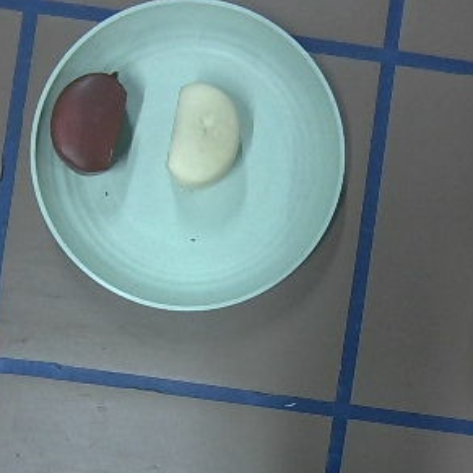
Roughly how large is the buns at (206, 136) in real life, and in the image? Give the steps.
Real size ≈ 6.2 cm
Edge pixels: (197, 185), (216, 88)
Apparent size = √((216 - 197)² + (185 - 88)²) = 99 px
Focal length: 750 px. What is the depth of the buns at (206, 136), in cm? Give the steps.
Distance from the camera = focal length × real size / apparent size = 750 × 6.2 / 99 = 47.0 cm
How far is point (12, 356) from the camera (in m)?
0.51
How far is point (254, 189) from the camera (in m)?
0.50
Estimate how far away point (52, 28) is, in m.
0.51
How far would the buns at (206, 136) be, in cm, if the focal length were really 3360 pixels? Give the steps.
Distance from the camera = focal length × real size / apparent size = 3360 × 6.2 / 99 = 210.4 cm
